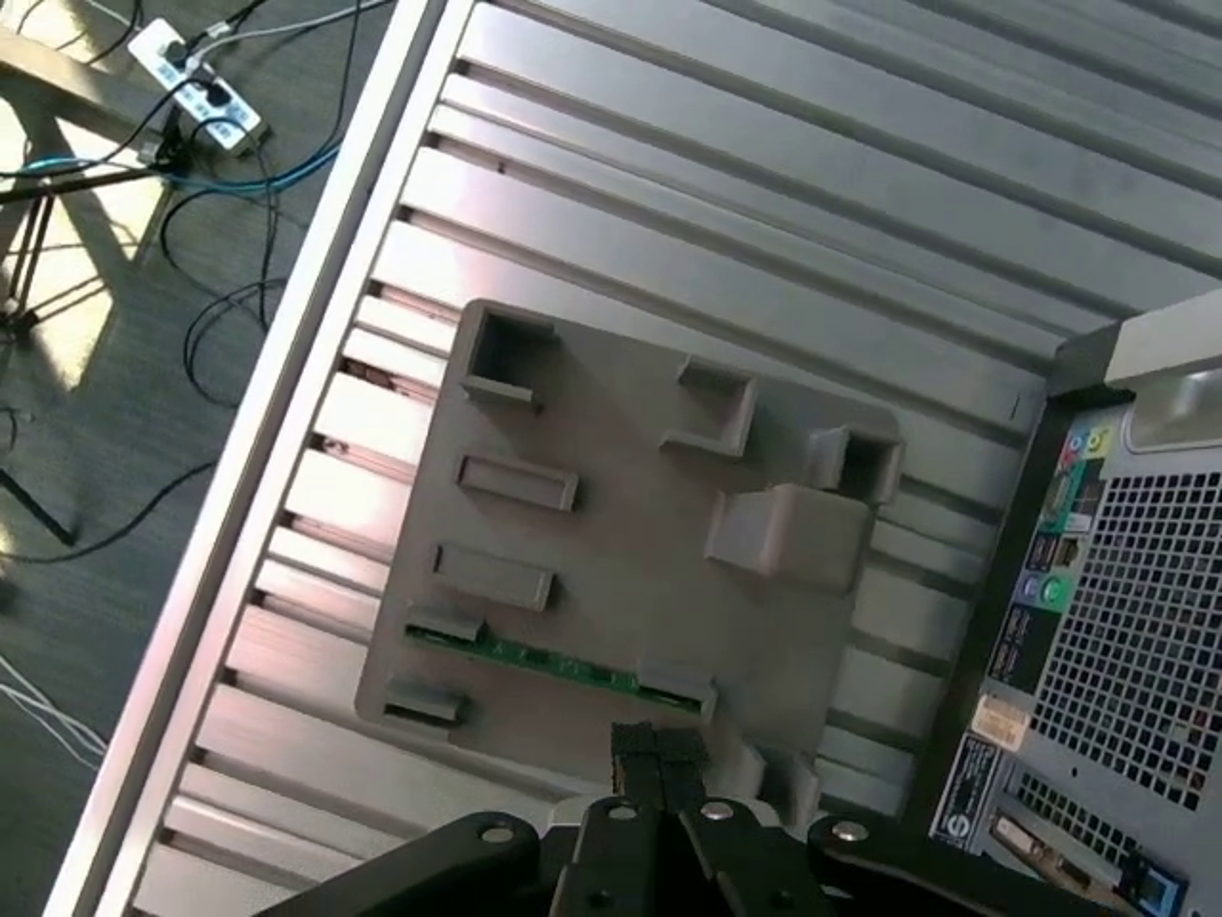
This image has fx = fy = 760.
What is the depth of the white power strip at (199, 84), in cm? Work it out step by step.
Physical size: about 7.5 cm
Endpoints: (179, 105), (213, 71)
Apparent size = sqrt((213 - 179)^2 + (105 - 71)^2) = 48 px
Distance = focal length * physical size / apparent size = 760 * 7.5 / 48 = 118.8 cm
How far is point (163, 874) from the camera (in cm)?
35.3
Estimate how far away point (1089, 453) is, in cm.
33.4
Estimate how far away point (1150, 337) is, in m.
0.299
